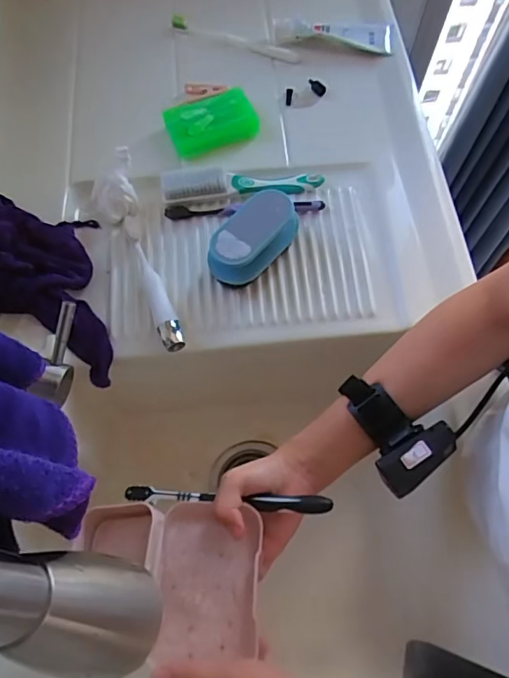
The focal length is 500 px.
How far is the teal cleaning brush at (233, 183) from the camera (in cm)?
57.9
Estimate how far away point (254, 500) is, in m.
0.430
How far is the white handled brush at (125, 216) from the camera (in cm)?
54.0
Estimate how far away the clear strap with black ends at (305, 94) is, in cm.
64.5
